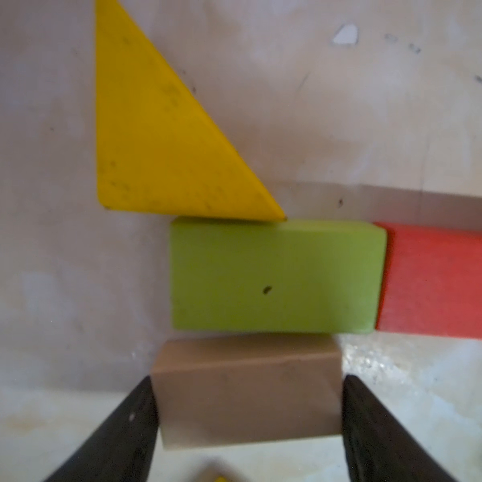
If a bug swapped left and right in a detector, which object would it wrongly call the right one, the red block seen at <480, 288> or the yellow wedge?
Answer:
the yellow wedge
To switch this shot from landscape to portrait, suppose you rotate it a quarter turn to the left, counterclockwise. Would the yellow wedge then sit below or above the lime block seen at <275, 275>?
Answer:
below
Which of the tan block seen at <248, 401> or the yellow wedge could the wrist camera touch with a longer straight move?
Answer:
the tan block
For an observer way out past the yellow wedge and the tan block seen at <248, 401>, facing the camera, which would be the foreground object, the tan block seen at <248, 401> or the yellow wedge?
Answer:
the tan block
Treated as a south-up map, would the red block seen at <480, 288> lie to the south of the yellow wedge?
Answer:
no
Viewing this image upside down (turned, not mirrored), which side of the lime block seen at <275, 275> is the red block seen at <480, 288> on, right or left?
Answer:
left
